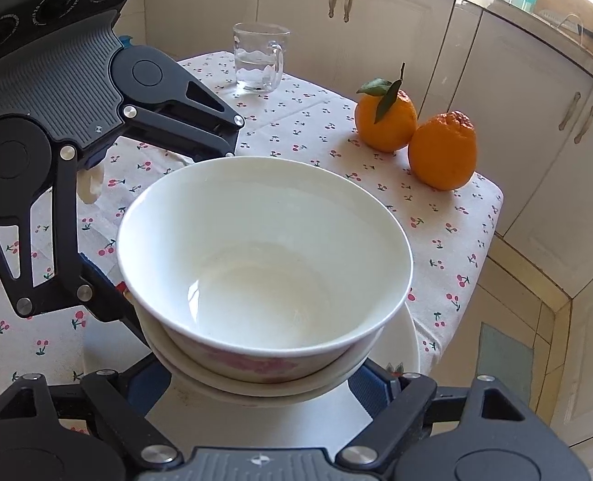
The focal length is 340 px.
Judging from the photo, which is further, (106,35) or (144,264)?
(106,35)

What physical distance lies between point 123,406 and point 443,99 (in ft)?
3.79

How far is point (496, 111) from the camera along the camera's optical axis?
0.87 meters

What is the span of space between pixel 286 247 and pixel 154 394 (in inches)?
3.34

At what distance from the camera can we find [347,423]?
0.591 ft

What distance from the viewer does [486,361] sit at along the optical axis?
2.753ft

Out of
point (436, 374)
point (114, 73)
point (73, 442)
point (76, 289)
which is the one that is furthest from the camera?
point (436, 374)

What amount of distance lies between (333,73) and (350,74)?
0.240ft

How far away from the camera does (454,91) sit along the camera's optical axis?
926 millimetres

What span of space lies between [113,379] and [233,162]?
0.332 feet

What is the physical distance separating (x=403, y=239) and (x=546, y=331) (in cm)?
123.5

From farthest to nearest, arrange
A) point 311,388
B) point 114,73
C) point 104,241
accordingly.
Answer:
point 104,241 > point 114,73 > point 311,388

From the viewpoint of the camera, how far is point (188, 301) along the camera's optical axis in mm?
131

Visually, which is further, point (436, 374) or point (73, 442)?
point (436, 374)

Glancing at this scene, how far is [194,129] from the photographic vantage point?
0.562 ft

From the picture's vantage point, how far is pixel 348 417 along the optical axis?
0.598 feet

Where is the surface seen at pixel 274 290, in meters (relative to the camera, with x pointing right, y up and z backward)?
(-0.009, -0.021, -0.144)

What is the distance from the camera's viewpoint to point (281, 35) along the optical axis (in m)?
0.40

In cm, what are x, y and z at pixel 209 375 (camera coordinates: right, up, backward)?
(-2.5, -3.9, -9.1)

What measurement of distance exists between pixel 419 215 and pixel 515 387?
83.1cm

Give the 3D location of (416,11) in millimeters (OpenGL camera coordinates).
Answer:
(391, 723, -838)

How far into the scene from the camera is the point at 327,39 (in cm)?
108.7

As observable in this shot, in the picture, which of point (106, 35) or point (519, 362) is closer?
point (106, 35)
